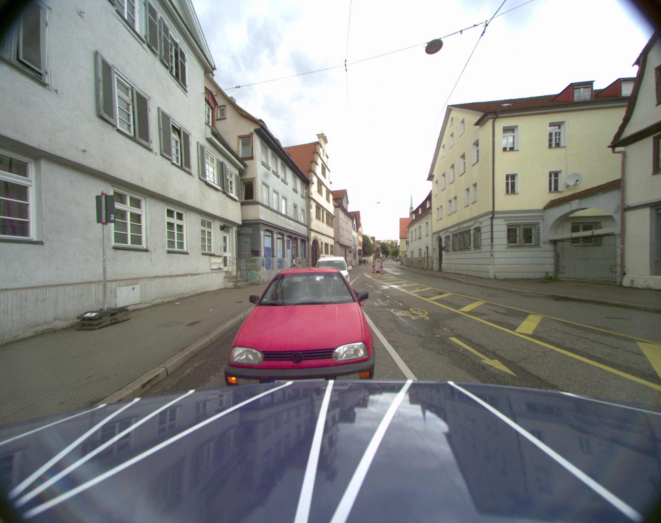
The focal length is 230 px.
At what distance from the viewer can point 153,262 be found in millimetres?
7457

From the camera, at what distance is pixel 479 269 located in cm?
1696

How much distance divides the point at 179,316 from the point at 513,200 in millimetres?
19241

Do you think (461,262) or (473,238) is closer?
(473,238)

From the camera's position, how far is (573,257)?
1495cm

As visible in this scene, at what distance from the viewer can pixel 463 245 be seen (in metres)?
20.2

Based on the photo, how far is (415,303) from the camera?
853 centimetres

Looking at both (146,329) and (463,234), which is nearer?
(146,329)

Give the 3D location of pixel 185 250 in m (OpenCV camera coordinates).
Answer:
(-5.78, -0.54, 9.18)

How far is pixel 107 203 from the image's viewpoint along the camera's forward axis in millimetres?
5141

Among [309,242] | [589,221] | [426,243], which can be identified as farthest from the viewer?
[426,243]

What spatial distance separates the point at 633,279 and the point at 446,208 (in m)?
14.3

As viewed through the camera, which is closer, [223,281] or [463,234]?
[223,281]

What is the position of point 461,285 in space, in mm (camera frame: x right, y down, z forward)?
(8291, 1335, 14814)

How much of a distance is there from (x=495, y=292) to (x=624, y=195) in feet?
22.7

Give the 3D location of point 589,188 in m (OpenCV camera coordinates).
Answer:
(16.12, -4.74, 14.53)

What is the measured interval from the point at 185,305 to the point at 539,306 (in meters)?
12.3

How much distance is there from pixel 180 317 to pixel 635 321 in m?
12.2

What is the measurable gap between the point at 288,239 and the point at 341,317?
1664 cm

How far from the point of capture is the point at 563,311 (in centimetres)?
712

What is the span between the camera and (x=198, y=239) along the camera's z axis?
996 centimetres

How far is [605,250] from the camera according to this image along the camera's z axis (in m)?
14.7

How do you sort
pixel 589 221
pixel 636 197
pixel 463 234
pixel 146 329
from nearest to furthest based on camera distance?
pixel 146 329, pixel 636 197, pixel 589 221, pixel 463 234
